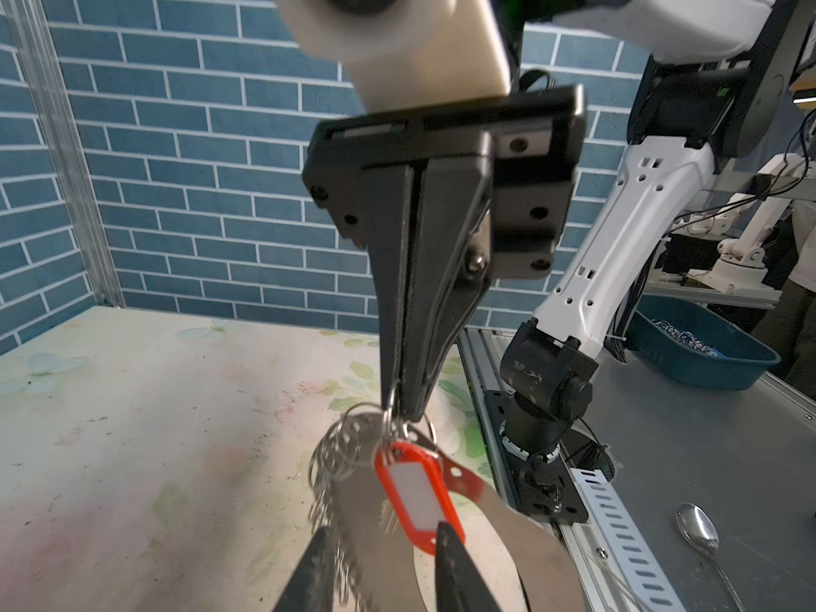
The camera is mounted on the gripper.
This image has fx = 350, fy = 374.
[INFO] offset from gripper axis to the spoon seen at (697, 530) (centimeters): right 32; down 23
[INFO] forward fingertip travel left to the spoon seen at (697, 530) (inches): 6
